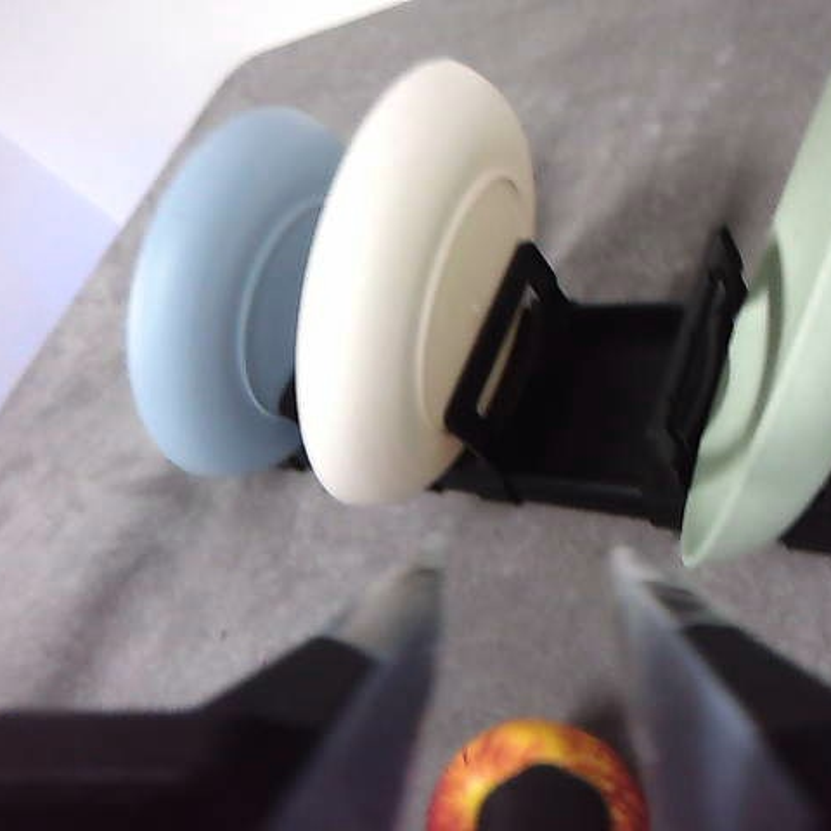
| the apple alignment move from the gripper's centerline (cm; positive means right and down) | [0.1, 12.6] |
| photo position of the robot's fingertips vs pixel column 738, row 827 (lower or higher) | higher |
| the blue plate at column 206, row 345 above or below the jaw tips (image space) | above |
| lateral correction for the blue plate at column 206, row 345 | left |
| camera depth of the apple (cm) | 26.3 |
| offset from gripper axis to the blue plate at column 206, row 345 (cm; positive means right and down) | [-15.0, 3.0] |
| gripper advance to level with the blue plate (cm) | 23.5 |
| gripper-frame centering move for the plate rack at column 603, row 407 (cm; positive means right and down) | [3.7, 6.8] |
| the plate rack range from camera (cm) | 39.5 |
